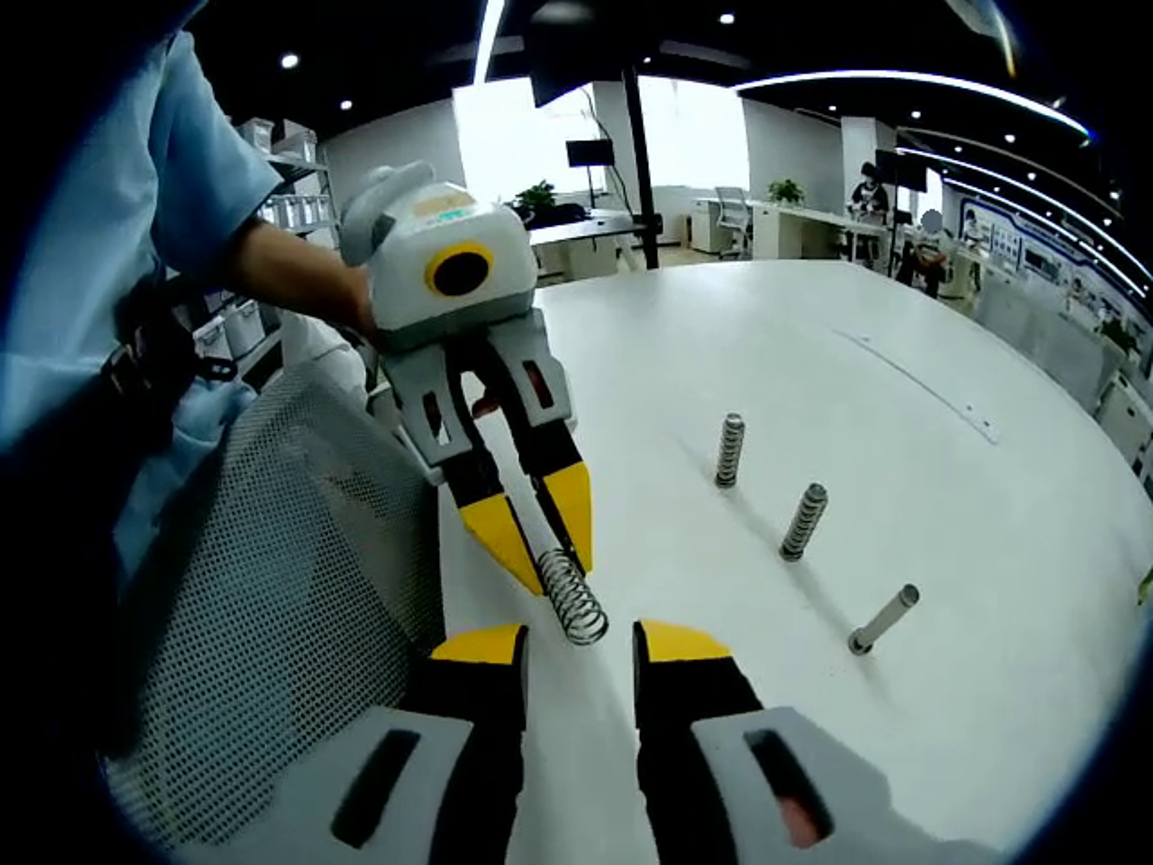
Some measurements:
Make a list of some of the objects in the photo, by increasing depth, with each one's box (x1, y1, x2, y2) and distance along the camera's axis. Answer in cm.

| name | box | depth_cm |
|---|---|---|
| green potted plant | [515, 180, 557, 211] | 255.2 |
| white desk | [530, 209, 640, 281] | 258.8 |
| white desk | [753, 202, 890, 261] | 289.8 |
| green potted plant | [767, 178, 805, 205] | 299.2 |
| black monitor | [566, 139, 614, 168] | 327.7 |
| office chair | [715, 187, 753, 260] | 335.7 |

